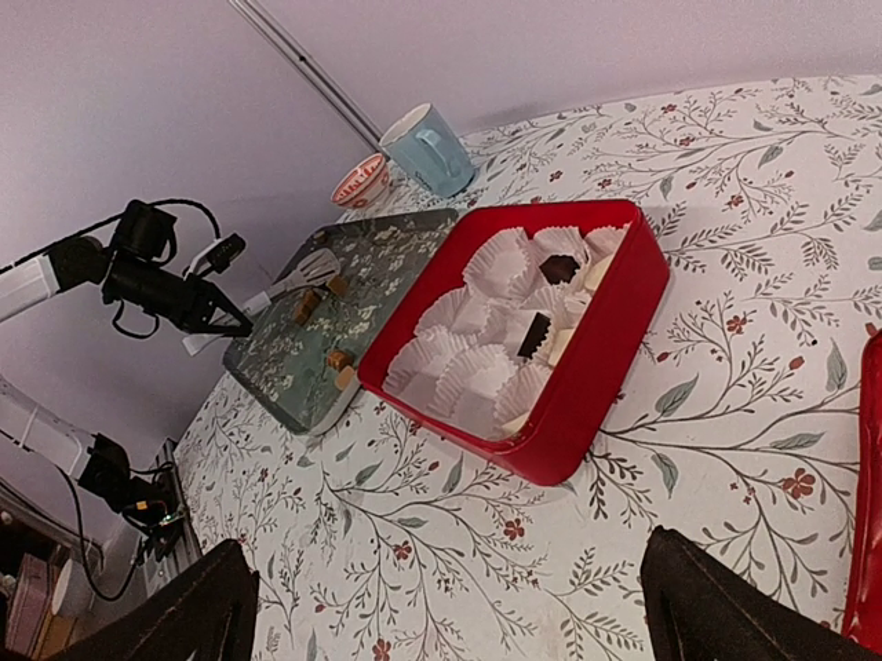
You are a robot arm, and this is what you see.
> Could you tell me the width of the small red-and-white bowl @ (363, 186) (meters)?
0.101 m
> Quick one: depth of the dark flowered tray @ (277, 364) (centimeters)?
61.2 cm
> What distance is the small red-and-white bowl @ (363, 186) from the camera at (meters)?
0.711 m
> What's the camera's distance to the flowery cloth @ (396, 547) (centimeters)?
30.6 cm
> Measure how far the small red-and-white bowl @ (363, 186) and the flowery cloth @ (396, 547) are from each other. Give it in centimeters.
56.2 cm
